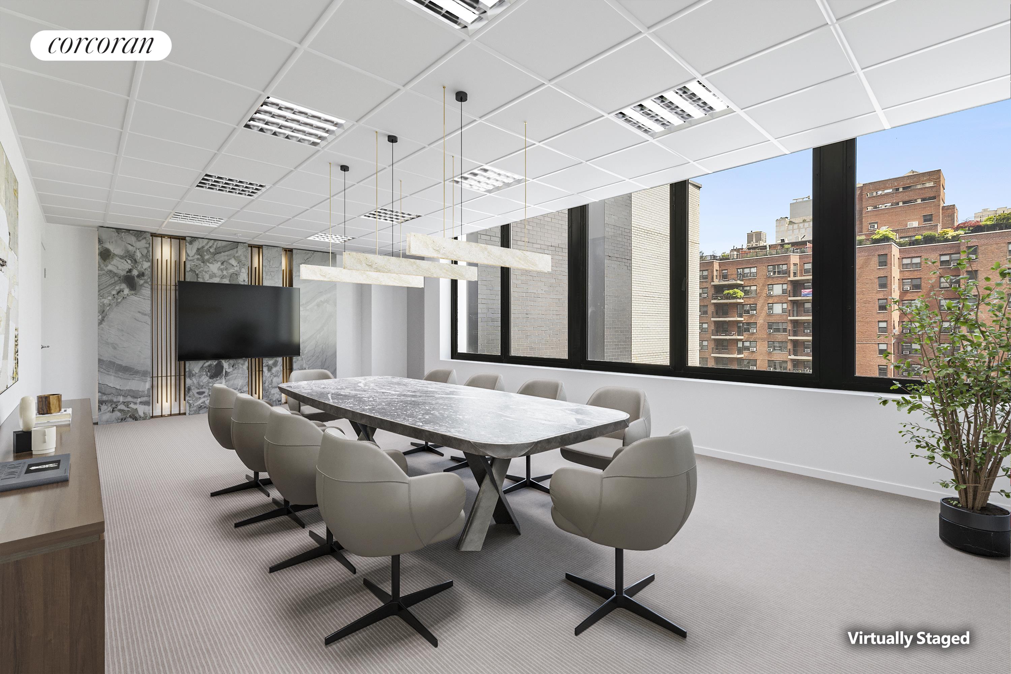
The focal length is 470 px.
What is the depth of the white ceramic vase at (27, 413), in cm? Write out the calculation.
Opposite edges: (26, 396), (28, 431)
Actual span: about 18.0 cm
Apparent span = sqrt((28 - 26)^2 + (431 - 396)^2) = 35 px
Distance = focal length * actual span / apparent span = 470 * 18.0 / 35 = 241.7 cm
